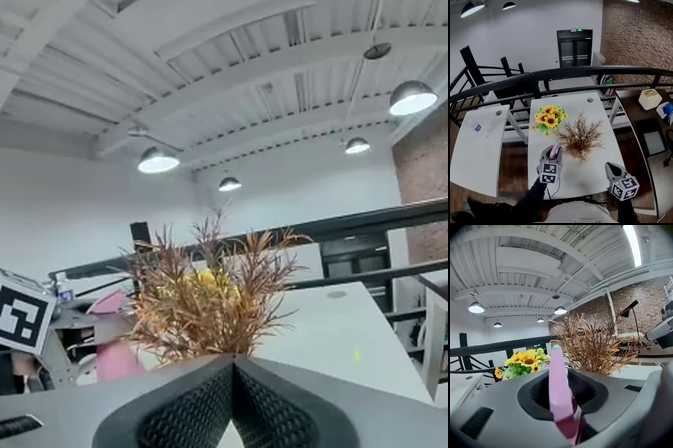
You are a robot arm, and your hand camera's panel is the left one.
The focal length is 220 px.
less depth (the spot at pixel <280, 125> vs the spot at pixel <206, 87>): The spot at pixel <206, 87>.
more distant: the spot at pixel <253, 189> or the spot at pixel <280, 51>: The spot at pixel <253, 189>.
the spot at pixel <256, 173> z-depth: 507 cm.
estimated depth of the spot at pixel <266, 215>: 496 cm.
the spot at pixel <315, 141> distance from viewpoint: 453 cm.
